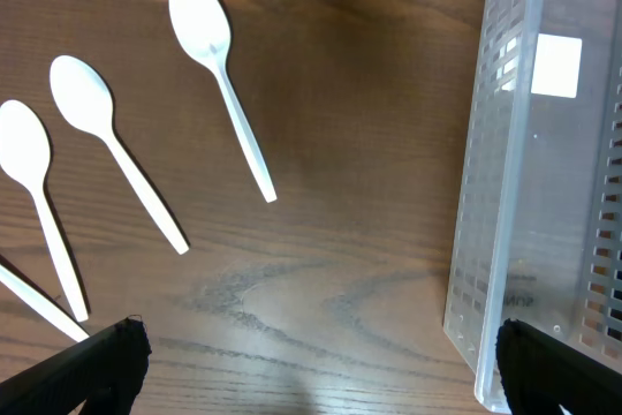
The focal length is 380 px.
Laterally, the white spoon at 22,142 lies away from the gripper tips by 8.5in left.
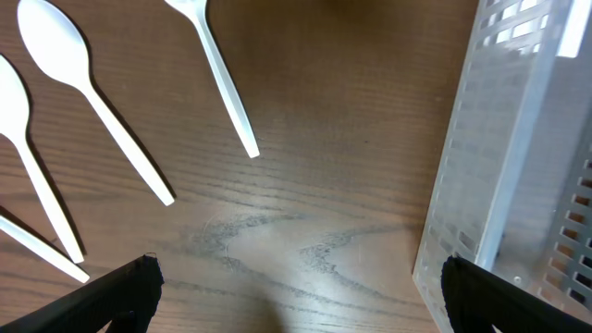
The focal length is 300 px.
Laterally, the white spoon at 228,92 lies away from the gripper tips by 1.9in left.
